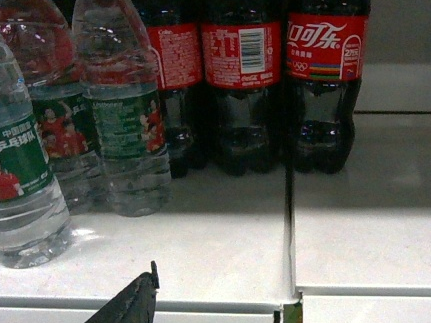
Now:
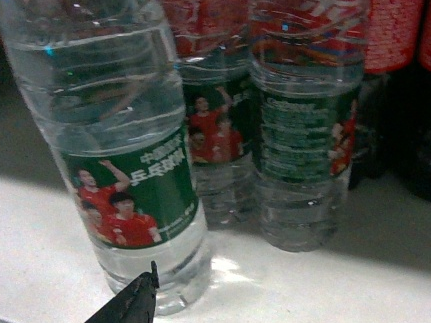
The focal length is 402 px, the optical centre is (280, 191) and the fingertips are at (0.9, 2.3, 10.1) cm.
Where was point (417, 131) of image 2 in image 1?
[218, 127]
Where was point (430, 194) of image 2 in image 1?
[236, 170]
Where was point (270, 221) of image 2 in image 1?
[114, 192]
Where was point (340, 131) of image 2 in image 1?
[146, 120]
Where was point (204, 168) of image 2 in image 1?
[58, 161]
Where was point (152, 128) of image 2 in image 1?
[8, 114]
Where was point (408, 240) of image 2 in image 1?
[220, 199]
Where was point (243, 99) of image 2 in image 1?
[80, 110]
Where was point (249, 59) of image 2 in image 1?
[80, 83]
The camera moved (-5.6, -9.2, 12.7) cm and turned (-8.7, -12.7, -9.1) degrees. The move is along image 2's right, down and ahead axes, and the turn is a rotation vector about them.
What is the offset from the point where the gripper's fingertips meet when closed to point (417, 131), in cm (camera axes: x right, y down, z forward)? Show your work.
In image 1: (218, 127)
Lens distortion: small
Corrected for the turn = (218, 127) rotated by (8.7, 12.7, 9.1) degrees = (323, 61)
Shift in x = 323 - 417 = -94 px
Pixels from centre = 323 - 280 = 43 px
Depth = (focal length * move right - pixels from centre * move ahead) / shift = (402 * (-5.6) - 43 * 12.7) / (-94) = (-2251.2 - 546.1) / (-94) = -2797.3 / (-94) = 29.8 cm
Right of the camera = (x - centre x) * depth / focal length = (417 - 280) * 29.8 / 402 = 10.2 cm
Down from the camera = (y - centre y) * depth / focal length = (131 - 191) * 29.8 / 402 = -4.4 cm
From the fingertips = (right, down, depth) - fingertips = (10.2, -4.4, 29.8) - (0.9, 2.3, 10.1) = (9.3, -6.7, 19.7) cm
Between the fingers? no
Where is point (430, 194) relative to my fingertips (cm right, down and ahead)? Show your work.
In image 1: (236, 170)
Lens distortion: small
Corrected for the turn = (236, 170) rotated by (8.7, 12.7, 9.1) degrees = (334, 108)
Shift in x = 334 - 430 = -96 px
Pixels from centre = 334 - 280 = 54 px
Depth = (focal length * move right - pixels from centre * move ahead) / shift = (402 * (-5.6) - 54 * 12.7) / (-96) = (-2251.2 - 685.8) / (-96) = -2937 / (-96) = 30.6 cm
Right of the camera = (x - centre x) * depth / focal length = (430 - 280) * 30.6 / 402 = 11.4 cm
Down from the camera = (y - centre y) * depth / focal length = (194 - 191) * 30.6 / 402 = 0.2 cm
From the fingertips = (right, down, depth) - fingertips = (11.4, 0.2, 30.6) - (0.9, 2.3, 10.1) = (10.5, -2.1, 20.5) cm
Between the fingers? no
